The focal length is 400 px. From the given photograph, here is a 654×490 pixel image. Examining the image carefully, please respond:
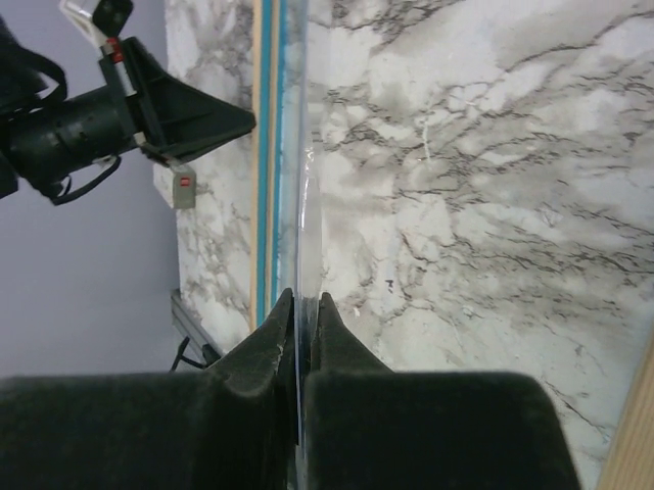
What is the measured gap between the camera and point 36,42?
558 millimetres

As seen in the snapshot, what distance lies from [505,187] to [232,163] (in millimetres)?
338

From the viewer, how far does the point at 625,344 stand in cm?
16.1

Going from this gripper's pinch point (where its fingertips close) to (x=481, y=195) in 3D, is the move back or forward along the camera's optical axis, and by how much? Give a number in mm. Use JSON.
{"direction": "forward", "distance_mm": 57}

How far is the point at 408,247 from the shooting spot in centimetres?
25.3

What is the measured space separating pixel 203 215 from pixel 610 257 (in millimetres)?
503

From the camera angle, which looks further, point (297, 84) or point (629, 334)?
point (297, 84)

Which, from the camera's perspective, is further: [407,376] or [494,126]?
[494,126]

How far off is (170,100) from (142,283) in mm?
488

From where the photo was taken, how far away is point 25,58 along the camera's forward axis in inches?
12.36

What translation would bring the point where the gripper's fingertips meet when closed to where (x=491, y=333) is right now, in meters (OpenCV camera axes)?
(0.091, 0.026, 0.063)

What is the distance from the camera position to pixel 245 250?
1.512 feet

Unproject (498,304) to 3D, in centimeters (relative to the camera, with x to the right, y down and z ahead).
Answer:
(8.7, 2.9, 20.6)

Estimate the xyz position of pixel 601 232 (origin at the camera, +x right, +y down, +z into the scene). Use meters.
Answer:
(0.112, -0.006, 0.163)

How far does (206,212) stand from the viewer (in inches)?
21.93

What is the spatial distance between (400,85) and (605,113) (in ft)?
0.385

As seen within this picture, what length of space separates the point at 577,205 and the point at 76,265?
2.387ft

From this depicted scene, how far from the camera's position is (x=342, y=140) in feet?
0.960

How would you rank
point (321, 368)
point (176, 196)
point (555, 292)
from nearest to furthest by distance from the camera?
1. point (321, 368)
2. point (555, 292)
3. point (176, 196)

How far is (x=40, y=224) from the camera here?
61.9 centimetres

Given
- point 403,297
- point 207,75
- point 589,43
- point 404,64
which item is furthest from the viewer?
point 207,75

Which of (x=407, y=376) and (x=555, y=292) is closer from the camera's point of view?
(x=407, y=376)

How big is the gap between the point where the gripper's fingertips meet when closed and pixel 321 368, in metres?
0.072

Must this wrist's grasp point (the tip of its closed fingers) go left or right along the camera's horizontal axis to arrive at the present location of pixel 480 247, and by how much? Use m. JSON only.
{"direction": "right", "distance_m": 0.085}

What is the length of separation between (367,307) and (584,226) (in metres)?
0.158

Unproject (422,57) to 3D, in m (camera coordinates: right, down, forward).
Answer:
(0.052, -0.108, 0.226)

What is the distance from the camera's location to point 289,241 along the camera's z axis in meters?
0.388
